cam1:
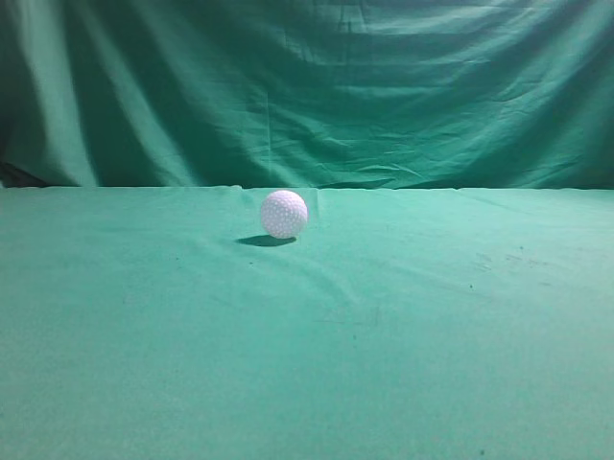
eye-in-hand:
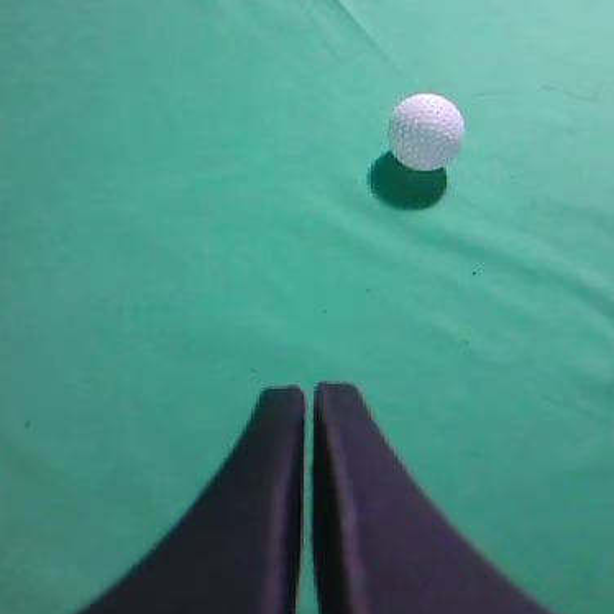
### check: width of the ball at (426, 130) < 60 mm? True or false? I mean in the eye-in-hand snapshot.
true

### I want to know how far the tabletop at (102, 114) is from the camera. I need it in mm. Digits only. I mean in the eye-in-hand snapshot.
446

